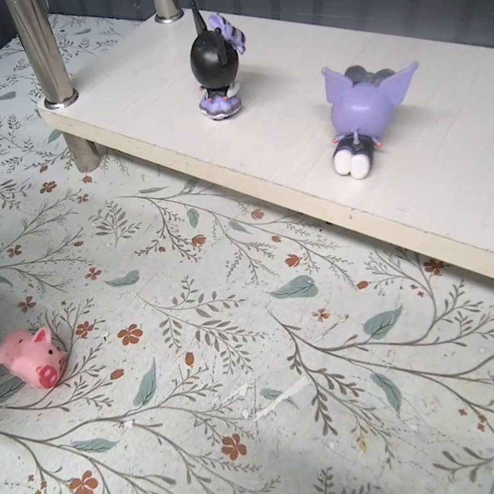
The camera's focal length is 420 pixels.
The horizontal direction the purple toy near (367, 95) must move in the image to reach the pink pig toy near (34, 360) is left.
In this shot, the vertical image direction of the purple toy near (367, 95) with respect to the pink pig toy near (34, 360) is up.
